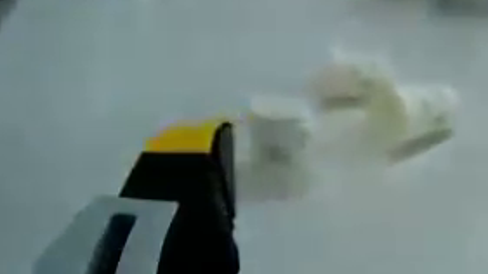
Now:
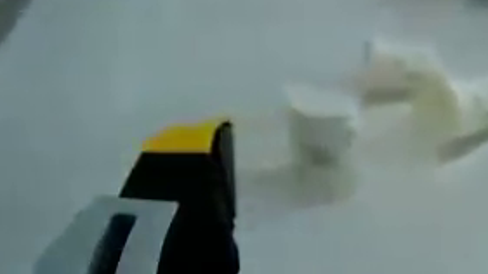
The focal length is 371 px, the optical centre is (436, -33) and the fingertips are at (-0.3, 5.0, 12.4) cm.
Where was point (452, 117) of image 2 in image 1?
[399, 122]
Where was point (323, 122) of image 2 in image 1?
[279, 123]
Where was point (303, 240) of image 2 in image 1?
[261, 231]
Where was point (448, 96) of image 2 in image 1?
[396, 102]
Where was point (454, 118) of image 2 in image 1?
[401, 124]
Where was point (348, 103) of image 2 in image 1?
[302, 107]
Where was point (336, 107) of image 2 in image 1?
[290, 110]
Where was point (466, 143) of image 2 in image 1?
[415, 145]
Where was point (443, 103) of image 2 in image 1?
[391, 109]
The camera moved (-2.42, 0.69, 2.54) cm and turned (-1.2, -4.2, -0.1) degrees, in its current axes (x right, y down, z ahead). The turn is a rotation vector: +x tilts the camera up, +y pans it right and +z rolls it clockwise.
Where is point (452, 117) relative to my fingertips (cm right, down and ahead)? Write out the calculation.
Match in image 1: (399, 122)
Lens distortion: too large to triangulate
Depth: about 31.3 cm
Right of the camera: about 1.5 cm
Down from the camera: about 13.4 cm
Offset = (right, down, depth) - fingertips = (1.5, 13.4, 31.3) - (-0.3, 5.0, 12.4) = (1.8, 8.4, 18.9) cm
Between the fingers? no
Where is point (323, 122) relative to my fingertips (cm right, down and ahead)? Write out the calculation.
Match in image 1: (279, 123)
Lens distortion: too large to triangulate
Depth: about 23.5 cm
Right of the camera: about -7.9 cm
Down from the camera: about 10.8 cm
Offset = (right, down, depth) - fingertips = (-7.9, 10.8, 23.5) - (-0.3, 5.0, 12.4) = (-7.6, 5.8, 11.1) cm
Between the fingers? no
